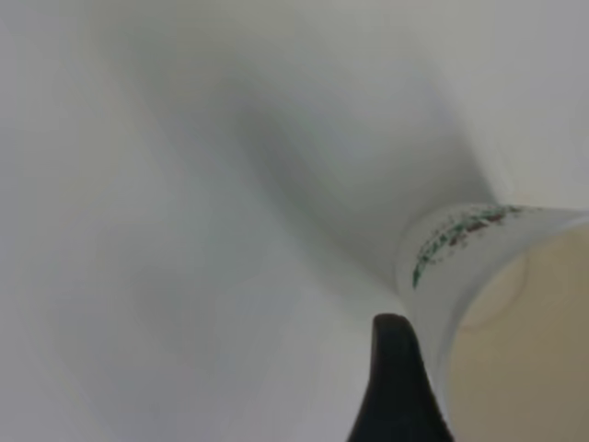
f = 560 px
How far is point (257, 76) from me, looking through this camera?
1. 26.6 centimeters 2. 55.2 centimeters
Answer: 1. 26.6 centimeters
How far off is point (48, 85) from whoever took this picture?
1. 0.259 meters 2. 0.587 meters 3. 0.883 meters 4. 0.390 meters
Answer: 1. 0.259 meters
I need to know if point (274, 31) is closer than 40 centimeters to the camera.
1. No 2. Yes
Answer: 2. Yes
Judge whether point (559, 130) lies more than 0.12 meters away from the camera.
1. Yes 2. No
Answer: 1. Yes
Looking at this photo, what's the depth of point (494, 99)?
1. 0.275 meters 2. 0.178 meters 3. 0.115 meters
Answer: 1. 0.275 meters
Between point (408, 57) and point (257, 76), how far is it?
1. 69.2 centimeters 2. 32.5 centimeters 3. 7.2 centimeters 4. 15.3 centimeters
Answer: 3. 7.2 centimeters
